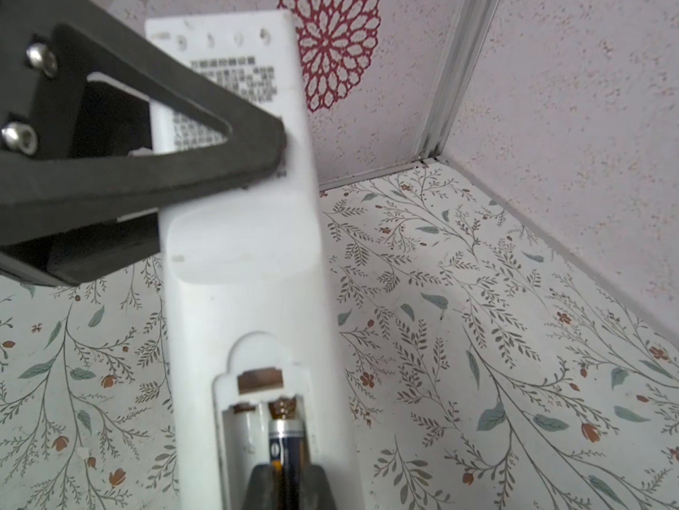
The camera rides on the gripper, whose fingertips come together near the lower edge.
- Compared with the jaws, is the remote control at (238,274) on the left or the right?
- left
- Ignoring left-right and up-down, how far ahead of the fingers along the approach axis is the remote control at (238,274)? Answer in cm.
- 3.1 cm
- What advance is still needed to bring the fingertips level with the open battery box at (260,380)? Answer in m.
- 0.015 m
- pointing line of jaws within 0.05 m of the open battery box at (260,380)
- yes
